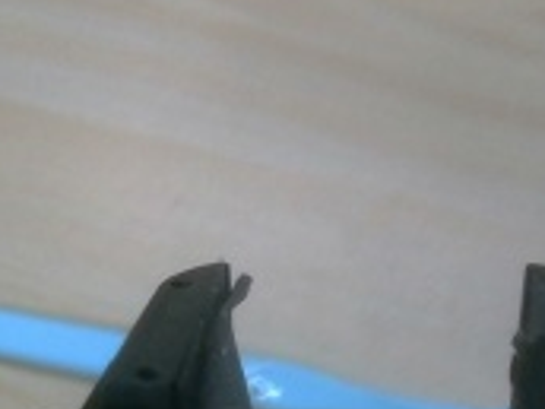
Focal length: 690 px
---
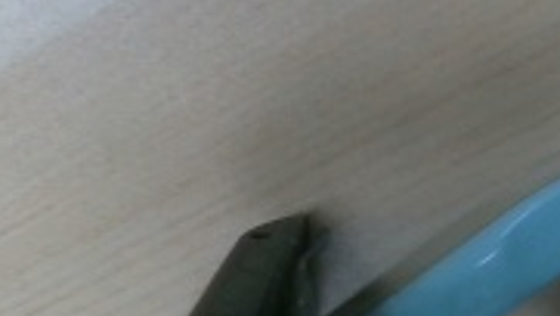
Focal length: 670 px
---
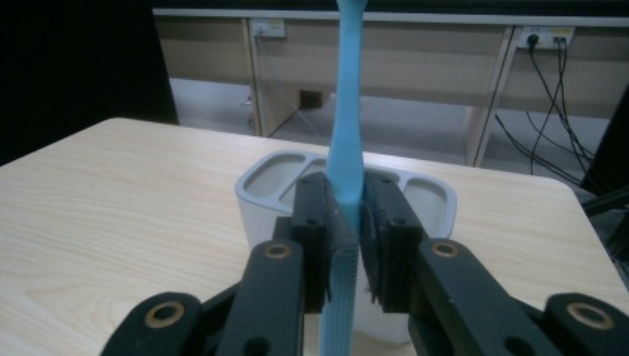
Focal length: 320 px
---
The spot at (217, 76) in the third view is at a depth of 68.7 inches.
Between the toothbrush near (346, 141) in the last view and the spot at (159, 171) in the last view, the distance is 17.3 inches.
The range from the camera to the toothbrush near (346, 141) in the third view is 3.7 inches.
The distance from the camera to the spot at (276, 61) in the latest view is 63.6 inches.
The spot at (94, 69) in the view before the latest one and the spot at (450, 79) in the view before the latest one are 2.1 inches apart.
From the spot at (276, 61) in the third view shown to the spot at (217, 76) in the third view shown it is 14.3 inches.
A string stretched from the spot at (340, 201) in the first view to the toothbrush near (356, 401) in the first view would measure 2.1 inches.
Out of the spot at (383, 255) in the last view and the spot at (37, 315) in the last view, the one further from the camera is the spot at (37, 315) in the last view.
